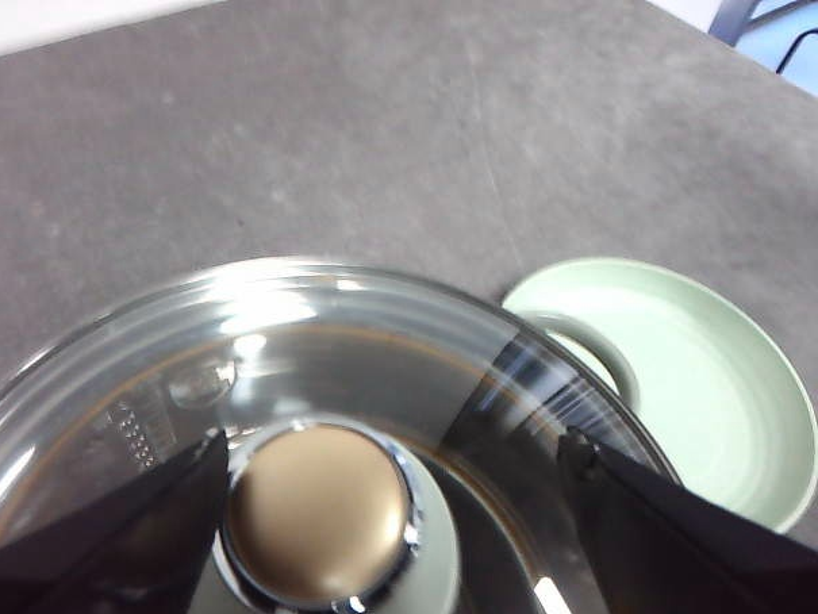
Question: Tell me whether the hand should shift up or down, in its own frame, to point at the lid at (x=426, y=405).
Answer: You'd move down.

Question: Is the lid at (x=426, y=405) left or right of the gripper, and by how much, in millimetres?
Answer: 13 millimetres to the right or so.

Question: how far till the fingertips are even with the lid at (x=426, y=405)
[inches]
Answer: That'd be 4.2 inches.

